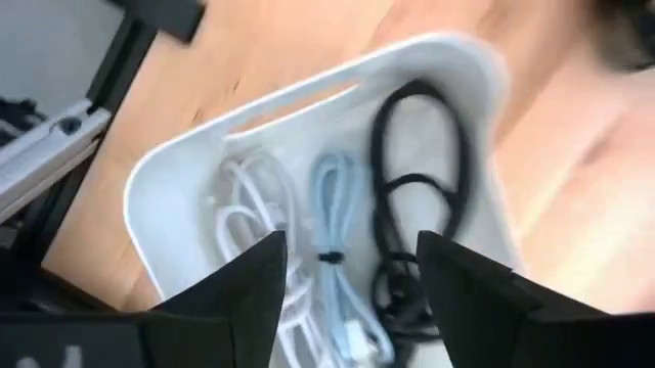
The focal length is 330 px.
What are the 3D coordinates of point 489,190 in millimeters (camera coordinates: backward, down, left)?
(-188, 2, -94)

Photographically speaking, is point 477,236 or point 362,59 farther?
point 477,236

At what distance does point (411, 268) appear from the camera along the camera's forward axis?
0.182 metres

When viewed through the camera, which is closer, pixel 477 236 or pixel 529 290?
pixel 529 290

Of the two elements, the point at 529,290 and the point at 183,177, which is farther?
the point at 183,177

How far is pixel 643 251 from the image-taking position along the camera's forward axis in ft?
0.632

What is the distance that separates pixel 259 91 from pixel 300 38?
0.036 m

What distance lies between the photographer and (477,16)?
0.175 metres

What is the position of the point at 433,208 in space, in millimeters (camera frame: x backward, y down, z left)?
(-187, 12, -61)

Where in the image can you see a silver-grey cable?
(252, 216)

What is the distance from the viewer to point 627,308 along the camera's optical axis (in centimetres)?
19.8

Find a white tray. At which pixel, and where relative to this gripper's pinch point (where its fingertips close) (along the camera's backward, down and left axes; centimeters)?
[185,174], offset (-7.4, -2.6, 8.7)

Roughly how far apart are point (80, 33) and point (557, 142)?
0.882 feet

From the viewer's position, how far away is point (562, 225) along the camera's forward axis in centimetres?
19.1

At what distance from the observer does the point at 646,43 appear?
0.164 metres

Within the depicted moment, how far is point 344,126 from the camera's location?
182 millimetres

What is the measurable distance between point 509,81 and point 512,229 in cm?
8.4

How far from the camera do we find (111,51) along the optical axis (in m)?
0.178

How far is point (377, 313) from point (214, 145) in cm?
13.2
